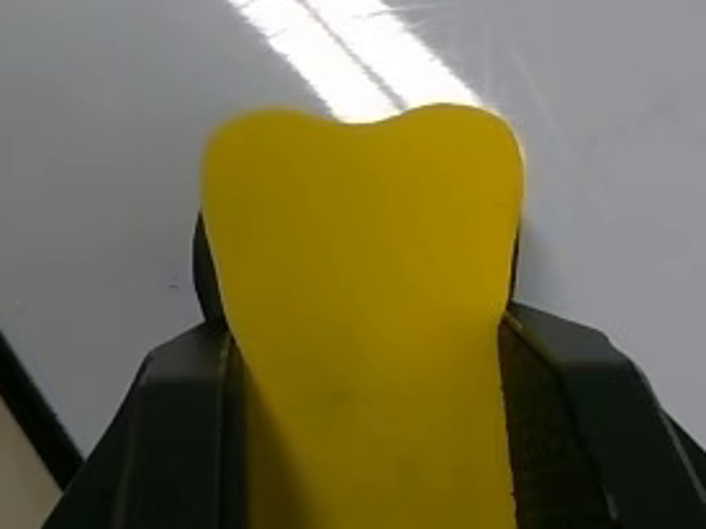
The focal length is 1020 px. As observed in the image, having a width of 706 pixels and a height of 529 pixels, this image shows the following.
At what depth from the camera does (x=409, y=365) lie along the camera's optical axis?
0.093 m

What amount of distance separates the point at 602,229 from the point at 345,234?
0.121 ft

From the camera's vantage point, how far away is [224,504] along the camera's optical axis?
2.79 inches

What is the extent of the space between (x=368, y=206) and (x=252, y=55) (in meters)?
0.039

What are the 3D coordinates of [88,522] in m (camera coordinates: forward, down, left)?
(0.069, 0.018, 0.018)

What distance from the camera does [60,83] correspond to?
0.126m

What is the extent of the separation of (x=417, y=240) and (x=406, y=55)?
0.038 metres

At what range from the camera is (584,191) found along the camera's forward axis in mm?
120

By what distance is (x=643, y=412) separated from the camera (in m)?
0.076

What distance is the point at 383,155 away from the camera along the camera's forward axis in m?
0.099

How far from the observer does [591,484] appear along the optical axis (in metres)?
0.071

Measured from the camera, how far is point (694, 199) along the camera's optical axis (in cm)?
11.8

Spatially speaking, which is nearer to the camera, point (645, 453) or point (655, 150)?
point (645, 453)

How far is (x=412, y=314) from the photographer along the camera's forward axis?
94 mm

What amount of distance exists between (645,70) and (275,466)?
6.6cm

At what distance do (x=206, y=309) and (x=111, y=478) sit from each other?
0.102 feet

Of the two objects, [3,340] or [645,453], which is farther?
[3,340]

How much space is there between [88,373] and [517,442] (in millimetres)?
51

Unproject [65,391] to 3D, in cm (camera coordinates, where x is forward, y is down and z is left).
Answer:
(11.3, 1.5, 3.3)

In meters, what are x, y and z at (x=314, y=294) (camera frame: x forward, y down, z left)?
(0.094, 0.003, 0.004)
